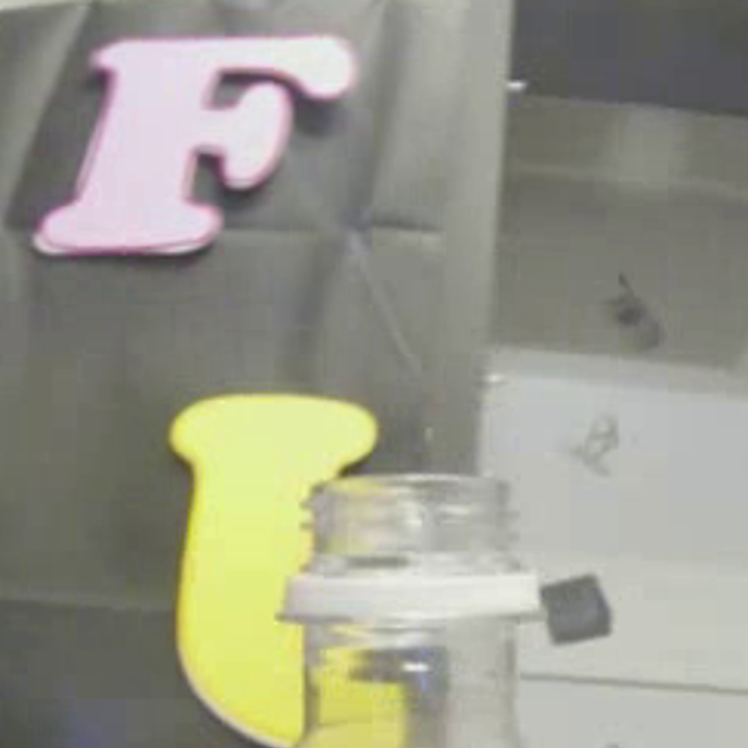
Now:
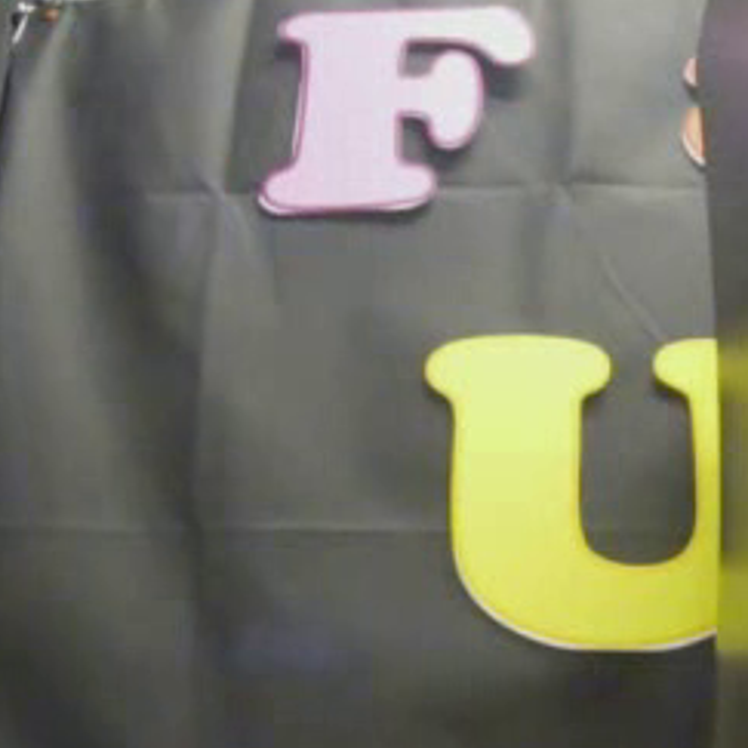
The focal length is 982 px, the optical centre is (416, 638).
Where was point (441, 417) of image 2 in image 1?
[182, 482]
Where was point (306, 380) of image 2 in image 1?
[50, 435]
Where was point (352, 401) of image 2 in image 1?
[96, 461]
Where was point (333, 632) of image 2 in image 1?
[37, 713]
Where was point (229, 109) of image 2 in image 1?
[27, 140]
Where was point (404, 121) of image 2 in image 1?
[199, 157]
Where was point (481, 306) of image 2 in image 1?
[249, 361]
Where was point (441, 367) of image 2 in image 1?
[189, 428]
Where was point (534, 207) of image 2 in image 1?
[323, 254]
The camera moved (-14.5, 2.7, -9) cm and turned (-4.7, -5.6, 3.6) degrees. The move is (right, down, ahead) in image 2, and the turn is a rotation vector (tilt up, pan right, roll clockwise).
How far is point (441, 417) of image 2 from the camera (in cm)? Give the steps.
In image 1: (182, 482)
Lens distortion: too large to triangulate
Depth by eye ≈ 83.5 cm
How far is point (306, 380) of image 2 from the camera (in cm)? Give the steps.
In image 1: (50, 435)
Lens distortion: too large to triangulate
Depth by eye ≈ 85.8 cm
